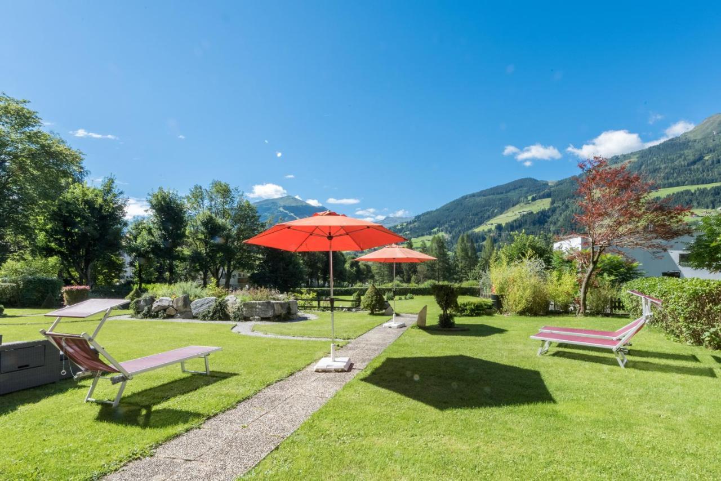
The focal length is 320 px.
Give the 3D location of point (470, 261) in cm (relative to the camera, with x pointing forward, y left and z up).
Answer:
(7338, -2504, -483)

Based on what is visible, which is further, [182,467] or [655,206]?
[655,206]

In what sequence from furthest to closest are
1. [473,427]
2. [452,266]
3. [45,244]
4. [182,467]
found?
[452,266] → [45,244] → [473,427] → [182,467]

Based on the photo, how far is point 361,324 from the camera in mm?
10609

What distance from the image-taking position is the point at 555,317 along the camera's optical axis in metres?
12.5

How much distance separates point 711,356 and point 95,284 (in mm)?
46520

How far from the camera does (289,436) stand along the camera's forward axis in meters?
3.11

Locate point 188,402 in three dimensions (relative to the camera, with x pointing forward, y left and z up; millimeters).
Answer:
(4004, 2139, -2020)

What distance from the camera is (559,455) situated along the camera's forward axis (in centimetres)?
278

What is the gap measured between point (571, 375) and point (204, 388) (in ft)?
18.4

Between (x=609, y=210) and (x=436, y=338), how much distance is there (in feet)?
29.0

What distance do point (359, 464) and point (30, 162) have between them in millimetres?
29165

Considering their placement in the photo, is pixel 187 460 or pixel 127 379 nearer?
pixel 187 460

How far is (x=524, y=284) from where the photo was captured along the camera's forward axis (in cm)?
1301

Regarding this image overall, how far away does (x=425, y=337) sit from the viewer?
853 centimetres

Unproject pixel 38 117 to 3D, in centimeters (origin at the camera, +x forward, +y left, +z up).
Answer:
(2183, 2189, 837)

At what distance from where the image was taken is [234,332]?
9492 mm

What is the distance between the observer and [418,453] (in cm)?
280

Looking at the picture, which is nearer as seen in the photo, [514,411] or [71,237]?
[514,411]

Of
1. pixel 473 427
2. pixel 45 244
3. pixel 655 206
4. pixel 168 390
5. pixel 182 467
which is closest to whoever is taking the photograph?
pixel 182 467

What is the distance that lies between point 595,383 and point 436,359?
2480mm

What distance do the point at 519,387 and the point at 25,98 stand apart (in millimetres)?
32306

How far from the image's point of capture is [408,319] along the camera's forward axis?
1224cm
